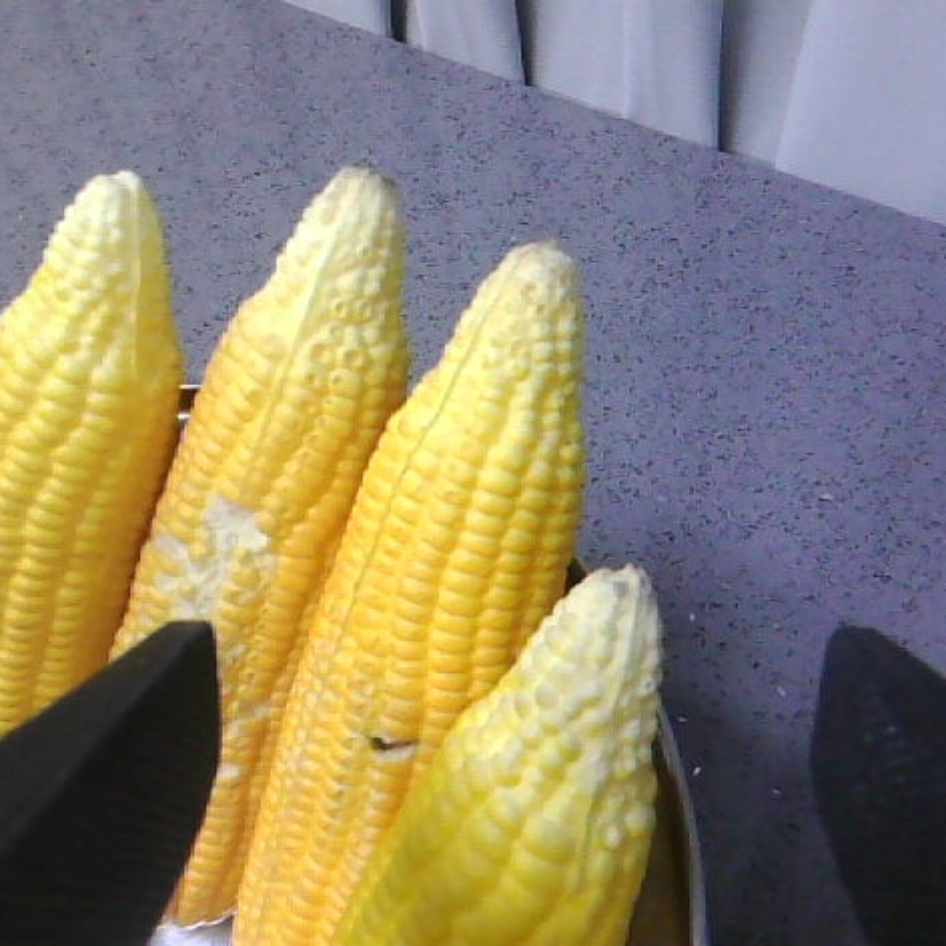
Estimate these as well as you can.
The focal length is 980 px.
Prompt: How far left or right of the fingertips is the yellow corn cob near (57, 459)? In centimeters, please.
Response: 9.2 cm left

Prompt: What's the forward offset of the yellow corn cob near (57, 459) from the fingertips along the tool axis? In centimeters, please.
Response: 8.3 cm

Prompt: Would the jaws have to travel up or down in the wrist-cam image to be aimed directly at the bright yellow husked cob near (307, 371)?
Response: up

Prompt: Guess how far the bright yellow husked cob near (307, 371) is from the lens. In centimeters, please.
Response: 19.1 cm

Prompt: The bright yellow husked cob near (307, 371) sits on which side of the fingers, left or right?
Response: left

